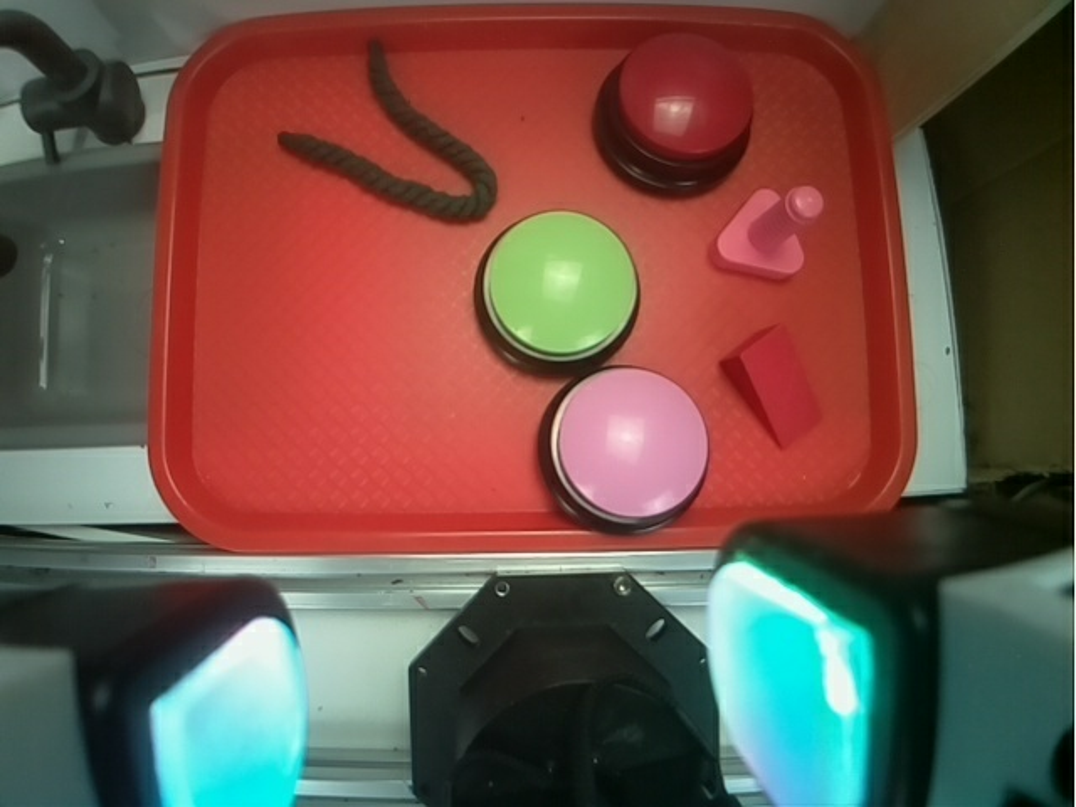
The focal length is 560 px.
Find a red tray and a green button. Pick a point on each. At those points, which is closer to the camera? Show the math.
Red tray: at (337, 389), depth ≈ 29.8 cm
Green button: at (559, 286), depth ≈ 26.9 cm
Depths: 26.9 < 29.8
Closer: green button
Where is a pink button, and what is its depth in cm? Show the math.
Pixel: (632, 443)
Opposite edges: (550, 427), (706, 466)
Size in the image = sqrt((706 - 550)^2 + (466 - 427)^2) = 161 px
Actual size ≈ 7.7 cm
Distance = focal length * actual size / size in the image = 560 * 7.7 / 161 = 26.8 cm
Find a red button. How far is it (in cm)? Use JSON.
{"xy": [676, 96], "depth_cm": 27.9}
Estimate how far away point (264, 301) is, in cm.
30.2
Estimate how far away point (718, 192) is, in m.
0.307
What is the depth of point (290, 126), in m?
0.310
